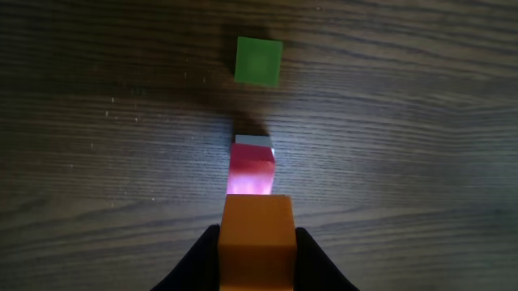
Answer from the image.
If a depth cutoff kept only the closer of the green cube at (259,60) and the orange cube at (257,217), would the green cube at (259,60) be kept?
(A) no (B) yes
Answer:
(A) no
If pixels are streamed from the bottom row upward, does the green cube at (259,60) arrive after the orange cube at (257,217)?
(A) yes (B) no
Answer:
(A) yes
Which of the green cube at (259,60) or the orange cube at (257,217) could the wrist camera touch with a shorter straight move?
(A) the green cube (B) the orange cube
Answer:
(B) the orange cube
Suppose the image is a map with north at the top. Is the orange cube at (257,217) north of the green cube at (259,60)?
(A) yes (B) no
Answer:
(B) no
